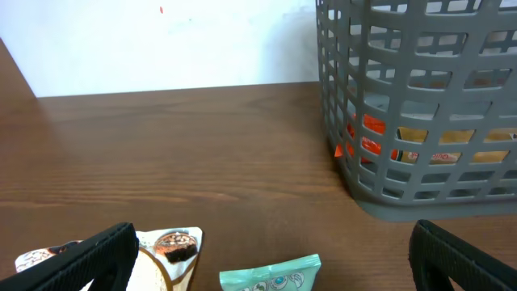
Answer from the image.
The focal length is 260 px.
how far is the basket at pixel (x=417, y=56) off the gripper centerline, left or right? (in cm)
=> Right 9.7 centimeters.
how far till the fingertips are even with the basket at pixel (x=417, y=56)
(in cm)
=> 9.8 centimeters.
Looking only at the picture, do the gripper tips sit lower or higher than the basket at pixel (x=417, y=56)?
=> Lower.
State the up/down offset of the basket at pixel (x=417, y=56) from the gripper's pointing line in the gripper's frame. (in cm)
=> Up 5.1 centimeters.
